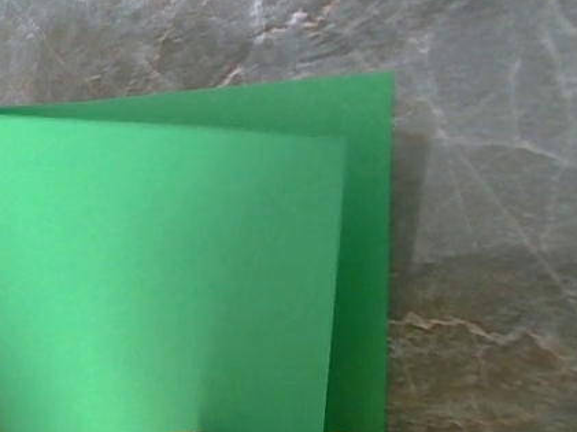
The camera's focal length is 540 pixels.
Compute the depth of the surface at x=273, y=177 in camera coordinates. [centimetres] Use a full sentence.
From the viewpoint of this photo, the surface at x=273, y=177 is 7.6 centimetres away.
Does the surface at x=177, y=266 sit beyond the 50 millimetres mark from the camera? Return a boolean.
true
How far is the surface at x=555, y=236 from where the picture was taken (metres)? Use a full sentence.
From the viewpoint of this photo, the surface at x=555, y=236 is 0.069 metres away.
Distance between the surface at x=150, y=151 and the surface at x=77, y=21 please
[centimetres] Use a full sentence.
Taking depth into account, the surface at x=150, y=151 and the surface at x=77, y=21 are 4.8 centimetres apart.
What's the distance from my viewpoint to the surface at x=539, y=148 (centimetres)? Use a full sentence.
Looking through the camera, the surface at x=539, y=148 is about 6.9 centimetres away.
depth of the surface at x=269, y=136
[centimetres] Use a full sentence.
The estimated depth of the surface at x=269, y=136 from the camera is 7.6 centimetres.
